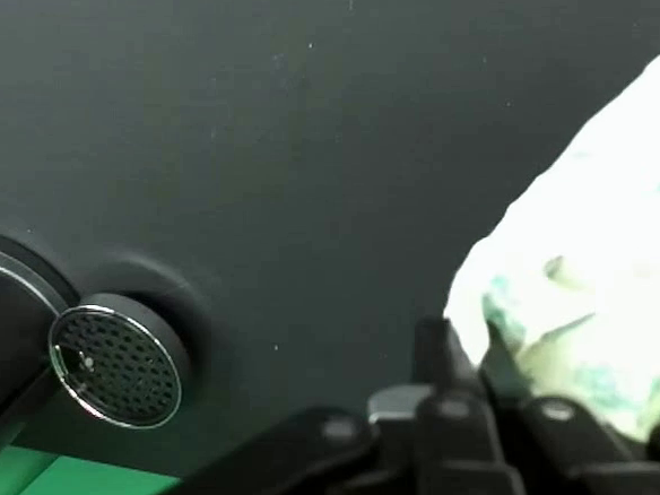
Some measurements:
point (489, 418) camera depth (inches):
4.9
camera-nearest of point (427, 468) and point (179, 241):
point (427, 468)
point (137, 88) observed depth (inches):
16.9
